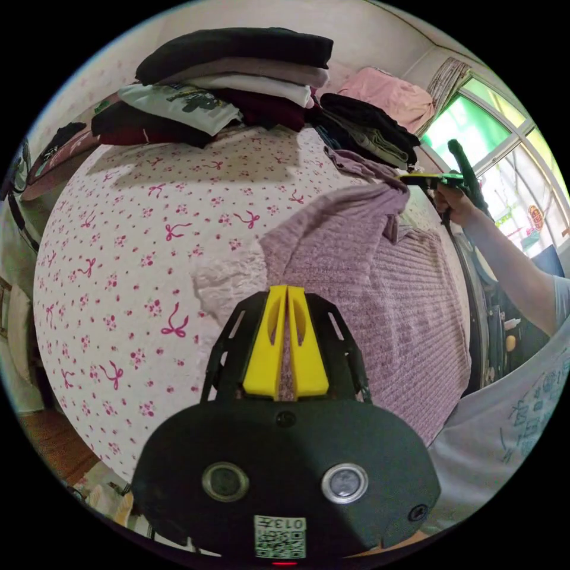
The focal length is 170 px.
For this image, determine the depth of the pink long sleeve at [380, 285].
Around 23.9 centimetres.
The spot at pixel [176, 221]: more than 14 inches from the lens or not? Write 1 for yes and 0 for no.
0
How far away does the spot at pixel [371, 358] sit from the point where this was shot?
Approximately 19.0 centimetres.
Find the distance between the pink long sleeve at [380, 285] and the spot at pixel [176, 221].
Close to 30.5 centimetres.
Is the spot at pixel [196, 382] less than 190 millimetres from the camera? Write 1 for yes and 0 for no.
1
